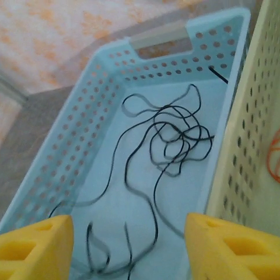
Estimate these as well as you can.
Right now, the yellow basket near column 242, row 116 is 4.8 inches from the gripper tips.
